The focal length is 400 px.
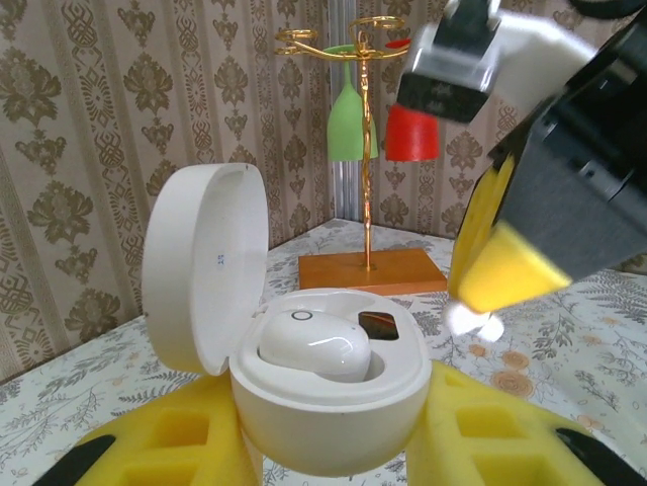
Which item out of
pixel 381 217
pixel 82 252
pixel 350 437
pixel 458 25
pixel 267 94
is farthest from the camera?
pixel 381 217

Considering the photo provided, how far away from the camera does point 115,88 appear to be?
1.560 feet

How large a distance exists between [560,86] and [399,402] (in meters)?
0.159

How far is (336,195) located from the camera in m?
0.903

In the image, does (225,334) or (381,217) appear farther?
(381,217)

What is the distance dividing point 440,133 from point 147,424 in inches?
30.34

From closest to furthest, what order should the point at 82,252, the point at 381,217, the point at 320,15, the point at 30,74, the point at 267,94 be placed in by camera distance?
the point at 30,74 → the point at 82,252 → the point at 267,94 → the point at 320,15 → the point at 381,217

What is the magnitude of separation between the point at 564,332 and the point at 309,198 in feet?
1.728

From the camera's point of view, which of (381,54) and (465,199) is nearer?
(381,54)

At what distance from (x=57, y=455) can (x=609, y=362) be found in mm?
538

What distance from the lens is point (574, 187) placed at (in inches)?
5.68

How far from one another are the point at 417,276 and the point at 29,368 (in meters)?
0.502

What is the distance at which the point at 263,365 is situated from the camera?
0.068 m

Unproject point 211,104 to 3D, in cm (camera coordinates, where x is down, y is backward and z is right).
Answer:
(-20.9, -59.1, -17.3)

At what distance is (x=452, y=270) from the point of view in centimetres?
18.6

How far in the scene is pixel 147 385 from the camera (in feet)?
1.344

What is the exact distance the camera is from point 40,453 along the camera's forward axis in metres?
0.336

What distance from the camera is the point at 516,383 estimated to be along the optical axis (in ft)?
1.284

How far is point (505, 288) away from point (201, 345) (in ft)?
0.414

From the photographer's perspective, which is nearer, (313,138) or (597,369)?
(597,369)

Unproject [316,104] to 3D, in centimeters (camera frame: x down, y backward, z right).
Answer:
(-28.0, -79.4, -2.0)

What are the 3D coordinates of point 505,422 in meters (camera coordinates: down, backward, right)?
(0.030, -0.066, 0.030)

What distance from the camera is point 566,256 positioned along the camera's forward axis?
14.3cm
